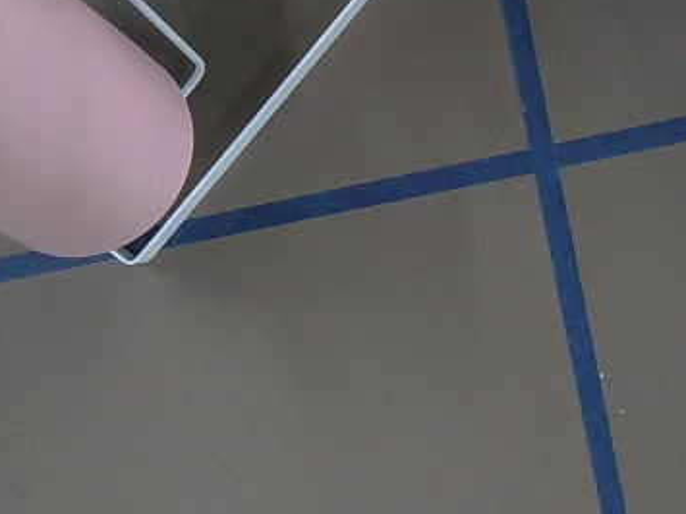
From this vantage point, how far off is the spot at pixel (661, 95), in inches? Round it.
14 inches
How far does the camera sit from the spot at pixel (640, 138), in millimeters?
350 millimeters
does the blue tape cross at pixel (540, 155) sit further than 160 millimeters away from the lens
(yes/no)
yes
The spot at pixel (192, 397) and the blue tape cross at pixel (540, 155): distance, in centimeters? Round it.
17 centimeters
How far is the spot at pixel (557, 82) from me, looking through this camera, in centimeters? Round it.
35 centimeters
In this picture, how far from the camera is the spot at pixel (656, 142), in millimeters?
349 millimeters
